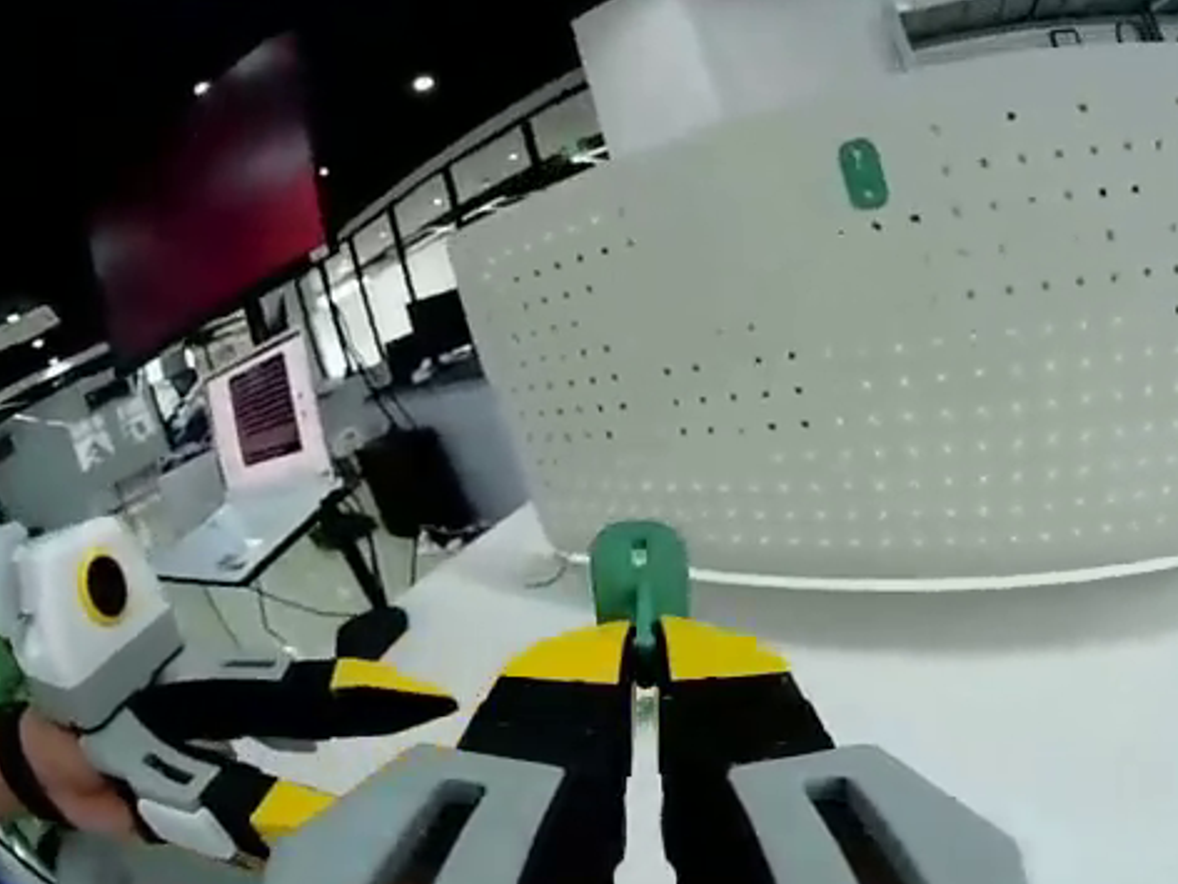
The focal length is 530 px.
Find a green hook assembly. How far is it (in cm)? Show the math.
Position in the image: (642, 568)
Opposite edges: (592, 586), (690, 586)
Apparent size = 690 - 592 = 98 px
Physical size ≈ 2.5 cm
Distance from the camera = focal length * physical size / apparent size = 530 * 2.5 / 98 = 13.5 cm
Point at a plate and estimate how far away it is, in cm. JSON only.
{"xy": [914, 358], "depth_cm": 31.2}
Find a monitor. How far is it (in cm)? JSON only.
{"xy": [268, 413], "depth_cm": 69.6}
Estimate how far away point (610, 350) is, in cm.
43.8
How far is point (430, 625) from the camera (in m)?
0.487
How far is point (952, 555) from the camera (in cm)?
33.7
